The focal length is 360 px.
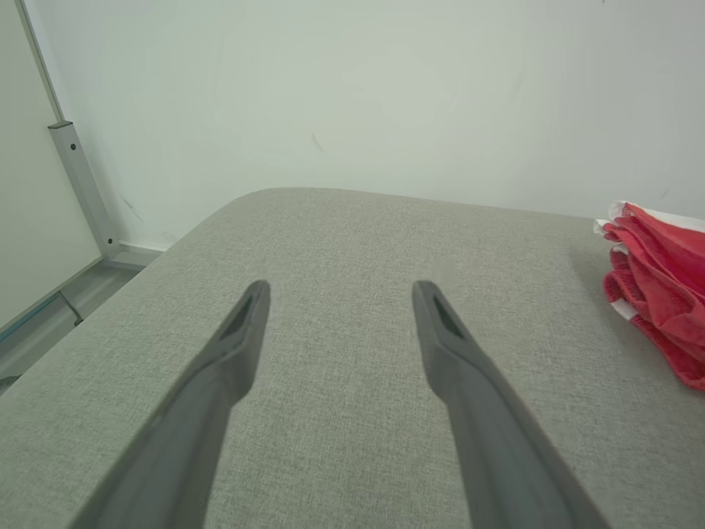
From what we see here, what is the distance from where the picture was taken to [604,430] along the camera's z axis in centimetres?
19.4

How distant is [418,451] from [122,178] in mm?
782

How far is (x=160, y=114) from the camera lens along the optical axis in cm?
61.8

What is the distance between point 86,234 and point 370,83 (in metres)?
0.631

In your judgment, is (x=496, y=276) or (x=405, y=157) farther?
(x=405, y=157)

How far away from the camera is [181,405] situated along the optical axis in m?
0.066

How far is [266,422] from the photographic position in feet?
0.648

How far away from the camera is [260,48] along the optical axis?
0.531 meters

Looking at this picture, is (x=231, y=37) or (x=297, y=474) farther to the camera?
(x=231, y=37)

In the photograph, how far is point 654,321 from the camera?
21.9cm

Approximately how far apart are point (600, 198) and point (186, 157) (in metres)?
0.708

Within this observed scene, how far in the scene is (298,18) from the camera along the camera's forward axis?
19.71 inches

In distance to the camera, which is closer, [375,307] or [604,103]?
[375,307]

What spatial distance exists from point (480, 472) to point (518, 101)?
56.0 centimetres

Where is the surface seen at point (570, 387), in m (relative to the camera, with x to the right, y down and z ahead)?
(0.127, 0.072, 0.214)

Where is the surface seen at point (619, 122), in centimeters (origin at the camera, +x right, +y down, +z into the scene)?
(37.2, -19.8, 49.7)

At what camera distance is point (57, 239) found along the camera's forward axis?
640 millimetres

